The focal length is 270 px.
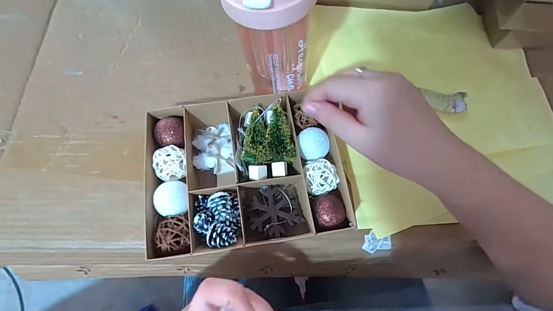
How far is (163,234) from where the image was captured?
0.876 feet

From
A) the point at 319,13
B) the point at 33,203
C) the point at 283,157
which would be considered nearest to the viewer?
the point at 283,157

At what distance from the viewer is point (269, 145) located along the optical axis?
288 millimetres

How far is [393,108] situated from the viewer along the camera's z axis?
21.3 centimetres

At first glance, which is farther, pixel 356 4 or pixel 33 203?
pixel 356 4

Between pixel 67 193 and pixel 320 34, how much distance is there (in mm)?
388

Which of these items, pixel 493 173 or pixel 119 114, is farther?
pixel 119 114

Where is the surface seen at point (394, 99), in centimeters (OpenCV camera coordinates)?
(9.2, -4.4, 21.2)

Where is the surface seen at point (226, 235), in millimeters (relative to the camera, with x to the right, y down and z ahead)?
(-49, 78, 263)

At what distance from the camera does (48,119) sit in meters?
0.345

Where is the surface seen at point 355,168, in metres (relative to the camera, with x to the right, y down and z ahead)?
(0.095, 0.016, 0.327)

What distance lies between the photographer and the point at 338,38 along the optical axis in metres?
0.392

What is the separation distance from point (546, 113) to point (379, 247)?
292 mm

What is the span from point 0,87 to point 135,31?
209 mm

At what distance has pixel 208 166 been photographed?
0.318 meters

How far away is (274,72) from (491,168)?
8.49 inches

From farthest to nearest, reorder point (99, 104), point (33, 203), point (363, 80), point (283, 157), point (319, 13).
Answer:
point (319, 13), point (99, 104), point (33, 203), point (283, 157), point (363, 80)

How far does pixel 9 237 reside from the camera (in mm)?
303

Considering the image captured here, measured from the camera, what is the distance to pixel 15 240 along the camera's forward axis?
302mm

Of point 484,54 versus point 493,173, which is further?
point 484,54

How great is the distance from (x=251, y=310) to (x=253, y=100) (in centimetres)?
22.2

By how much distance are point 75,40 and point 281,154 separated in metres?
0.348

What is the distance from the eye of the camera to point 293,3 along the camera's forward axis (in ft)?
0.682
